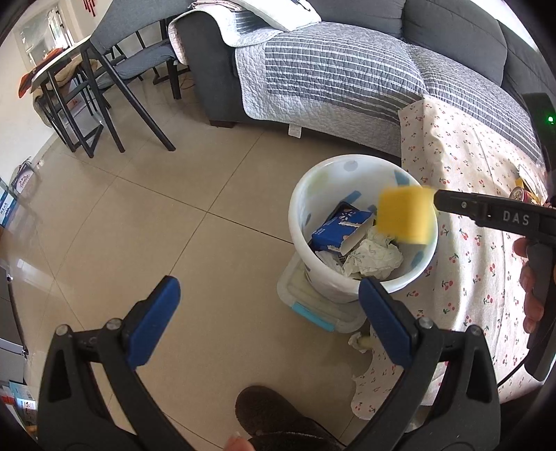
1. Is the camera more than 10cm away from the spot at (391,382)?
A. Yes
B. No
A
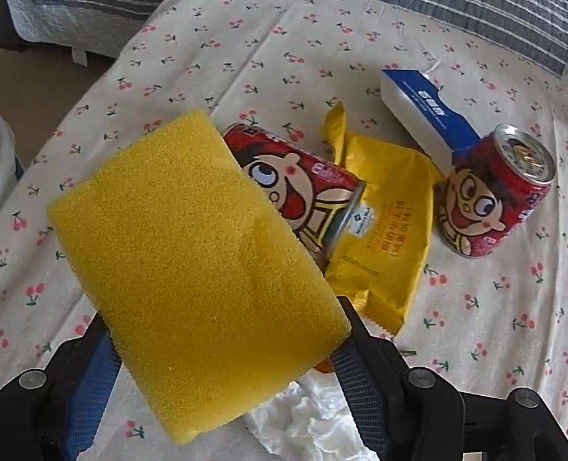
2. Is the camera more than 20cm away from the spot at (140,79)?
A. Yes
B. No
A
